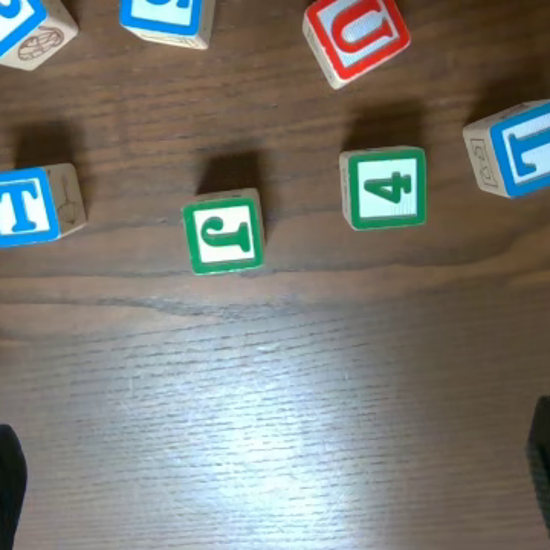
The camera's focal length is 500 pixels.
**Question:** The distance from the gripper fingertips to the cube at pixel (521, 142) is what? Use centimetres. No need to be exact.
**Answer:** 16 centimetres

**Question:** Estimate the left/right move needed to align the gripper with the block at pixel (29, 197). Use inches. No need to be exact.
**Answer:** left 4 inches

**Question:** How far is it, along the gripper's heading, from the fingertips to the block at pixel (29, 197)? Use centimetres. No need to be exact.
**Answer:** 13 centimetres

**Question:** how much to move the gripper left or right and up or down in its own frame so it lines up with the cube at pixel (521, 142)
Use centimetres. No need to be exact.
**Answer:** right 10 centimetres / up 4 centimetres

